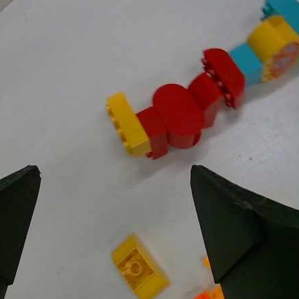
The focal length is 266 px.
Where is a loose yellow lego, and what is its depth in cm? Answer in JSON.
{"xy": [139, 274], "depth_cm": 26.6}
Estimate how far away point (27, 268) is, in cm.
34.1
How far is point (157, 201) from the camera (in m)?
0.30
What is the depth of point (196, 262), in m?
0.27
